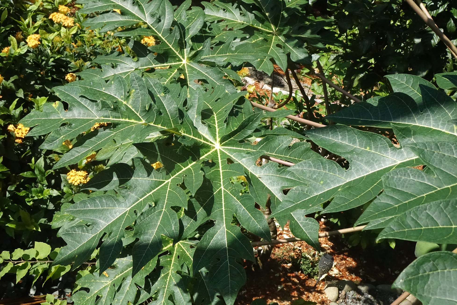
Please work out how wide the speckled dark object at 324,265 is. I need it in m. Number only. 0.07
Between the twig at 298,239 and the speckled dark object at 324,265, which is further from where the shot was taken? speckled dark object
